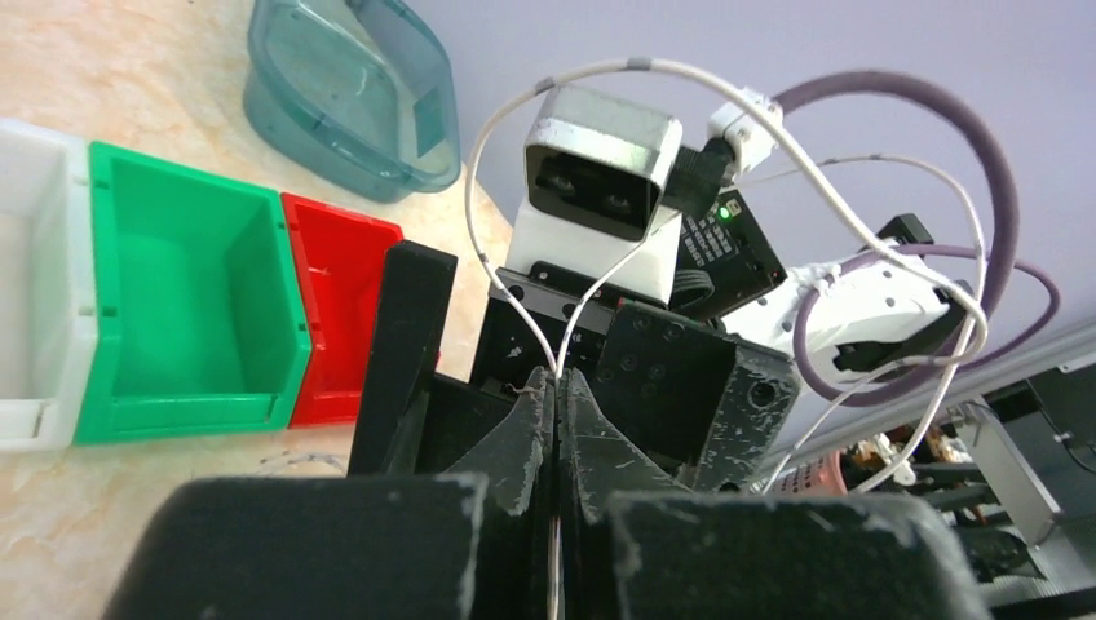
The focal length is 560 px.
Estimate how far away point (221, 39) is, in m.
0.59
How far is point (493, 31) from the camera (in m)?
0.85
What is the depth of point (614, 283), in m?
0.20
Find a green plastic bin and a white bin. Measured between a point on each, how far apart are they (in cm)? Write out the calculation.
Green plastic bin: at (203, 351), depth: about 40.8 cm
White bin: at (47, 264), depth: about 33.2 cm
Difference in the image plane: about 7.5 cm
Depth difference = 40.8 - 33.2 = 7.6 cm
Total distance = sqrt(difference in the image plane^2 + depth difference^2) = sqrt(7.5^2 + 7.6^2) = 10.7 cm
